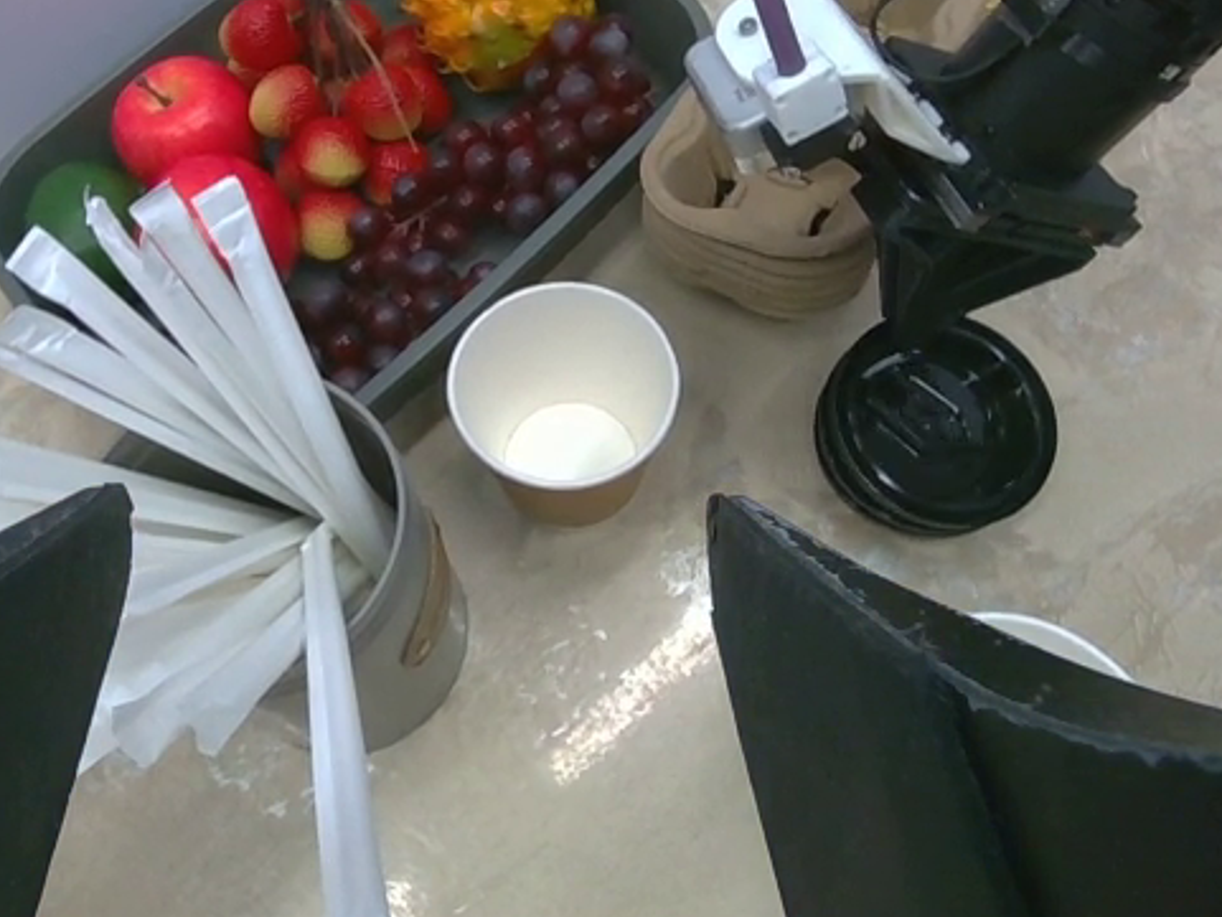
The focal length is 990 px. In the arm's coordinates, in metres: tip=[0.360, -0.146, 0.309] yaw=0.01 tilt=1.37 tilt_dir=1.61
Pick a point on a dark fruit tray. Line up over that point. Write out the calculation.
Dark fruit tray: pixel (21, 189)
Going straight down, the gripper lands at: (557, 770)
Error right in the image ~ -0.258 m
Error up in the image ~ 0.276 m
Image right, in the arm's axes = (cos(yaw), sin(yaw)) = (cos(0.01), sin(0.01)) = (1.000, 0.010)
Image up, in the arm's axes = (-sin(yaw), cos(yaw)) = (-0.010, 1.000)
Move = error right * image right + error up * image up = -0.258 * (1.000, 0.010) + 0.276 * (-0.010, 1.000) = (-0.261, 0.273) m
New position = tip + move = (0.360, -0.146) + (-0.261, 0.273) = (0.099, 0.127) m
Length of the move = sqrt((-0.261)**2 + 0.273**2) = 0.378 m
Already lined up (within 0.02 m)? 0.378 >= 0.02, so no
